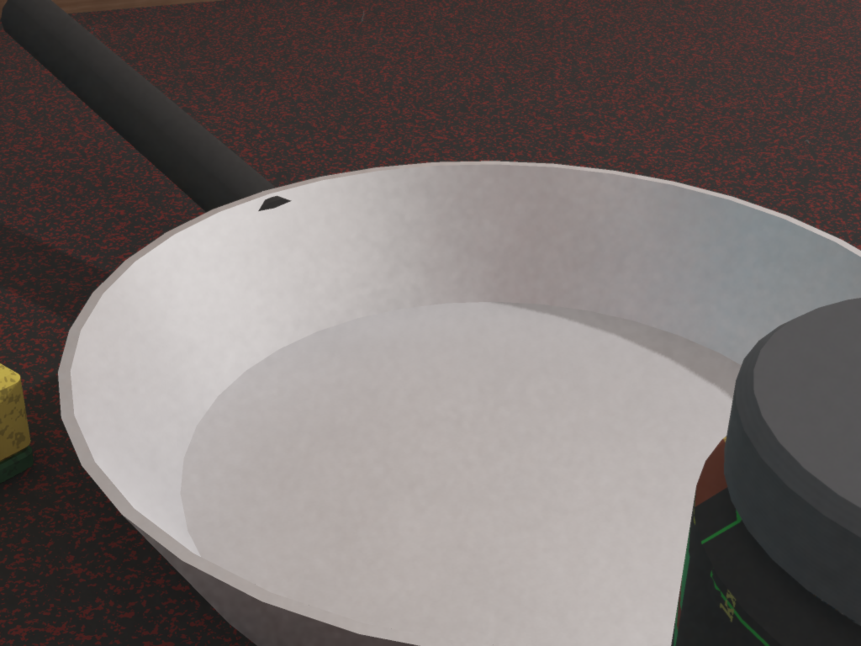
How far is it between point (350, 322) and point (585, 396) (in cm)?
8.6

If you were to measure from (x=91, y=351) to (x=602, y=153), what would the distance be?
11.86 inches

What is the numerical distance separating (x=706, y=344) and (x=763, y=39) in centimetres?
36.8

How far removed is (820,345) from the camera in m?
0.17

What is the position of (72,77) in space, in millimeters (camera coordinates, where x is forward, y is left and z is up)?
(474, 133, 91)

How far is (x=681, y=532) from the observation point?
33.2cm

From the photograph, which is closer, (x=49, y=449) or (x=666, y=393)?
(x=49, y=449)

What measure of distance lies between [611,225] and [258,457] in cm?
15.2

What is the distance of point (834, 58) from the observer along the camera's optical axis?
70.0cm

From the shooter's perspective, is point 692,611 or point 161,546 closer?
point 692,611

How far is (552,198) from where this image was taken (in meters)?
0.44

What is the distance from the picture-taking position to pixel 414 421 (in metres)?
0.37

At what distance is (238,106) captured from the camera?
61.2 centimetres

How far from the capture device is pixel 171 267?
0.38 m

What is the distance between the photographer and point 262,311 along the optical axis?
0.41m

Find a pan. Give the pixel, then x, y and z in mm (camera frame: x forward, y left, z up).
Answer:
(418, 379), at (394, 4, -18)

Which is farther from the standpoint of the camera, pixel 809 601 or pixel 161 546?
pixel 161 546

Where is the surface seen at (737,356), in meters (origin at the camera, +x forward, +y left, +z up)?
(0.408, -0.099, -0.011)
